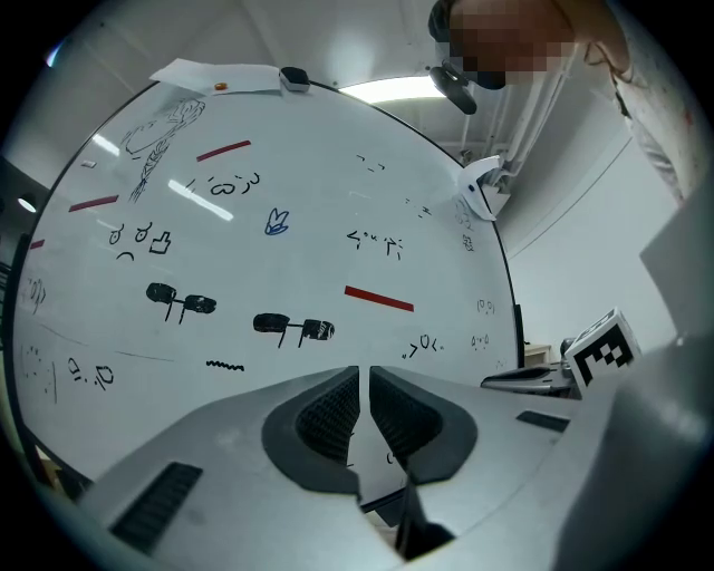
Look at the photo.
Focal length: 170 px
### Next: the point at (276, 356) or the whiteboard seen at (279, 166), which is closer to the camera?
the point at (276, 356)

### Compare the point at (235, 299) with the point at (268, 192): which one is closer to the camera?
the point at (235, 299)

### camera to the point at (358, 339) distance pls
7.3 in

